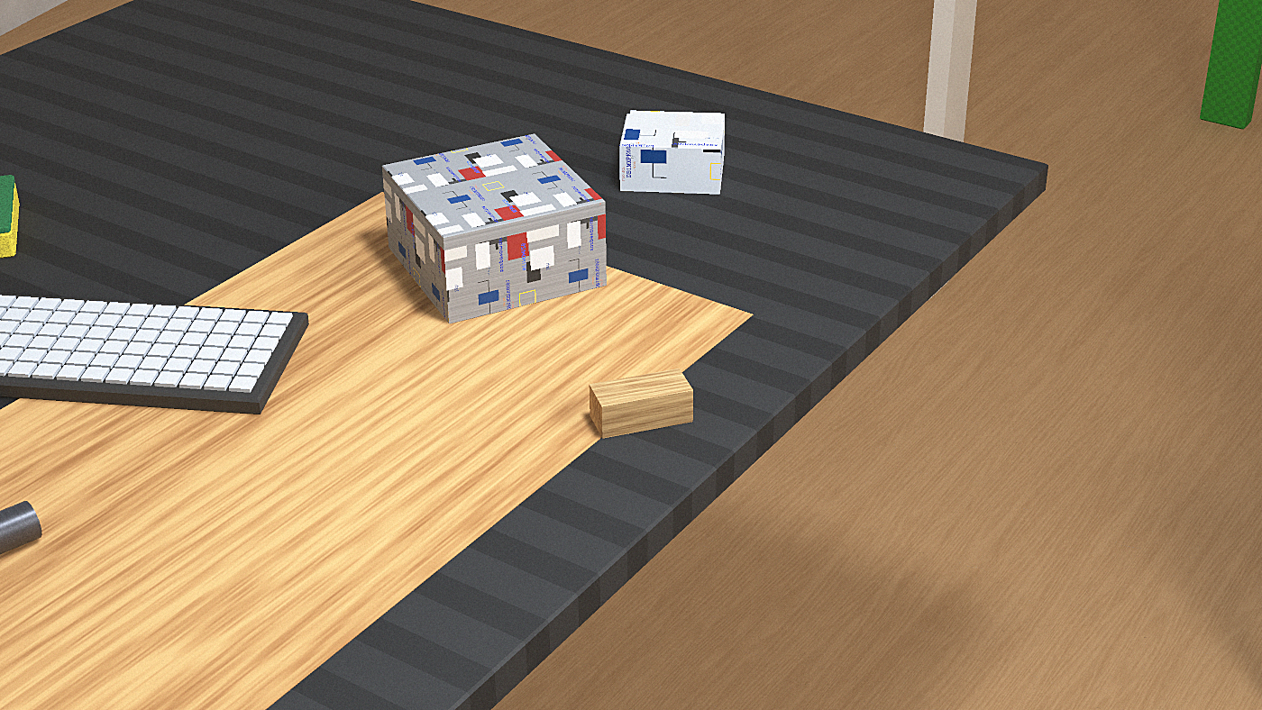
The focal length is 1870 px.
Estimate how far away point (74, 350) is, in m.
1.434
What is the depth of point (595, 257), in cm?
152.3
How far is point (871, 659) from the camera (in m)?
2.453
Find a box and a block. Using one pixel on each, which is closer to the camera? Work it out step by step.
Box: at (672, 152), depth ≈ 166.5 cm
Block: at (641, 403), depth ≈ 134.8 cm
Comparison: 134.8 < 166.5
Closer: block
